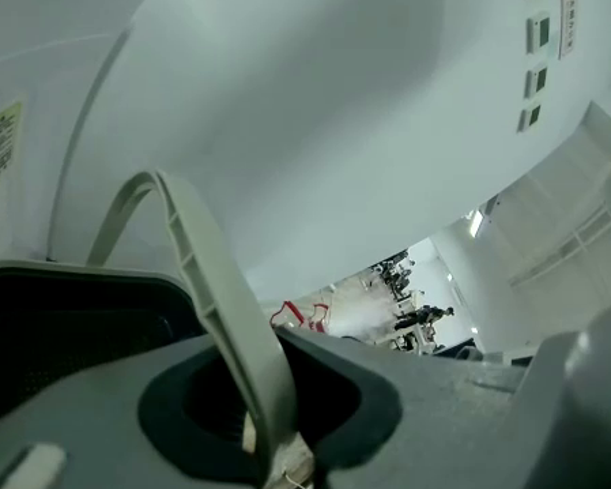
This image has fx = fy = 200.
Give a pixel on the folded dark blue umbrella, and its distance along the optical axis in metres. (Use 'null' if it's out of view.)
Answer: null
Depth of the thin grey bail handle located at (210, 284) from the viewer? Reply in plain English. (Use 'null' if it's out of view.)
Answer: Relative to the camera, the thin grey bail handle located at (210, 284) sits at a depth of 0.079m.
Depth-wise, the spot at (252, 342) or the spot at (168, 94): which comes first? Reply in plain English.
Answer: Of the spot at (252, 342) and the spot at (168, 94), the camera is closer to the spot at (252, 342).
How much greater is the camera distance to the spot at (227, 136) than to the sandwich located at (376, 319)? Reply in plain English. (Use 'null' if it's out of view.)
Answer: null
